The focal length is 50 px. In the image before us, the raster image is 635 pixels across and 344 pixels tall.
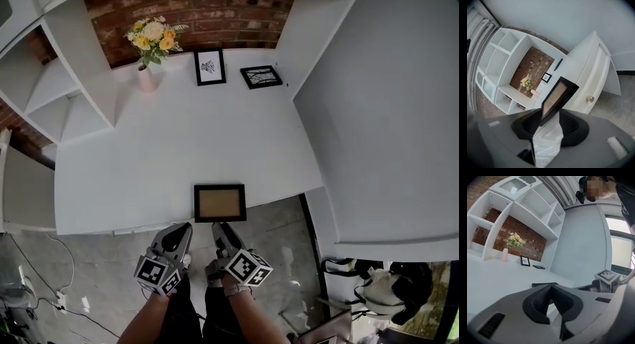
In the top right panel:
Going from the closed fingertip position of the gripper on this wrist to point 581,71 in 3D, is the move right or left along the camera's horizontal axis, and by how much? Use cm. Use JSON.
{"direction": "right", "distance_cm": 10.2}

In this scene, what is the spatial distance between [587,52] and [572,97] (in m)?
0.172

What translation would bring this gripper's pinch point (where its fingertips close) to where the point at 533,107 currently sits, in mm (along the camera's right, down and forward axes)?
(-192, 219, 418)

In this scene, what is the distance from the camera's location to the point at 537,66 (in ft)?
2.404

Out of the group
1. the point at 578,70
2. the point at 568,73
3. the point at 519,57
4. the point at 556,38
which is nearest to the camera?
the point at 578,70

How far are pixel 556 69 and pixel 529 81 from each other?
0.344 metres

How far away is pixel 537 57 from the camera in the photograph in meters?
0.713

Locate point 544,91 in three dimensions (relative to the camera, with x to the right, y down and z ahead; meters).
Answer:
(-0.060, 0.072, 0.458)

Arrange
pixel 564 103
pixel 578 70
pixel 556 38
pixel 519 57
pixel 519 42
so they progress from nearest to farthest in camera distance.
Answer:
pixel 564 103, pixel 578 70, pixel 519 42, pixel 519 57, pixel 556 38

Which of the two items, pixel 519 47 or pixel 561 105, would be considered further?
pixel 519 47

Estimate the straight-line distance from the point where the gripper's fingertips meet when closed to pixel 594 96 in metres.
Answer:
0.183

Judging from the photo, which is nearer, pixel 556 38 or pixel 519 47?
pixel 519 47

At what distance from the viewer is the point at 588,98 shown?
13.6cm

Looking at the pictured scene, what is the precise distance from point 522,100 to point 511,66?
0.439m

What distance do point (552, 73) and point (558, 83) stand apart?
51.5 centimetres

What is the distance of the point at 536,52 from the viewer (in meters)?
0.696

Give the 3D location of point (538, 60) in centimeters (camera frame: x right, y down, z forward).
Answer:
(-19.7, -37.4, 72.1)

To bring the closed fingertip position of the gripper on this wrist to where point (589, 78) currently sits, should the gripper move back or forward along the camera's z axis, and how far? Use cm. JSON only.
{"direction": "forward", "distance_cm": 3.7}

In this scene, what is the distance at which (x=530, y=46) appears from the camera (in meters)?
0.586

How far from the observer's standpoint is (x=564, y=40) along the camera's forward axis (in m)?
0.575

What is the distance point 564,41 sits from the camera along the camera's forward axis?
580 mm

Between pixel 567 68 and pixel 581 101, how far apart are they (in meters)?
0.176

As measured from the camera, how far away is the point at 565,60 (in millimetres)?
393

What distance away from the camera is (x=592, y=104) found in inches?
6.18

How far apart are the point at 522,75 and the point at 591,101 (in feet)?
2.779

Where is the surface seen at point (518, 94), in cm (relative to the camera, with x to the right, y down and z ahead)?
(-43.0, 13.4, 58.4)

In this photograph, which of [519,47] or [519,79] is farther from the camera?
[519,79]
